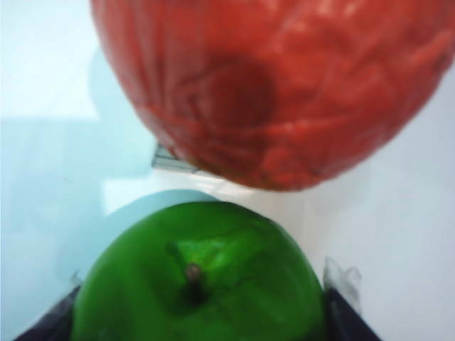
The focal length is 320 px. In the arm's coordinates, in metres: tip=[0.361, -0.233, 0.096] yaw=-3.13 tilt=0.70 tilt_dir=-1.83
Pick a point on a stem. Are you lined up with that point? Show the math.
Stem: at (192, 271)
Where the gripper would land if it went straight down: (202, 300)
Gap right in the picture ≈ -0.004 m
Gap up in the picture ≈ 0.009 m
Picture right, in the arm's axes = (cos(yaw), sin(yaw)) = (cos(-3.13), sin(-3.13)) = (-1.000, -0.012)
Picture up, in the arm's axes = (-sin(yaw), cos(yaw)) = (0.012, -1.000)
Move = gap right × picture right + gap up × picture up = -0.004 × (-1.000, -0.012) + 0.009 × (0.012, -1.000) = (0.004, -0.009) m
Target = tip + move = (0.361, -0.233) + (0.004, -0.009) = (0.365, -0.242) m
Length of the move = √(0.004² + (-0.009)²) = 0.010 m
Lined up (within 0.02 m)? 0.010 < 0.02, so yes
